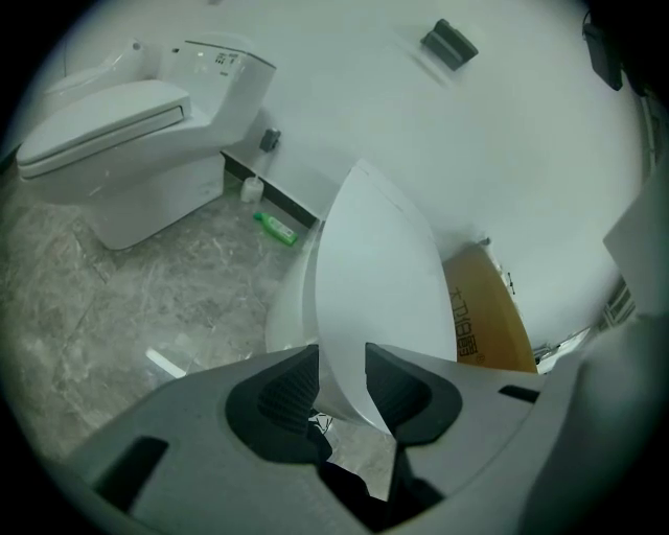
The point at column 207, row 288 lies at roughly 17 inches from the camera.
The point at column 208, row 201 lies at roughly 23 inches from the camera.
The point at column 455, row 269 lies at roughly 30 inches from the camera.
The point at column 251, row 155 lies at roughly 25 inches from the camera.
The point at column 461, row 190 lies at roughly 23 inches from the camera.
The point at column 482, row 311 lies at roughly 20 inches from the camera.
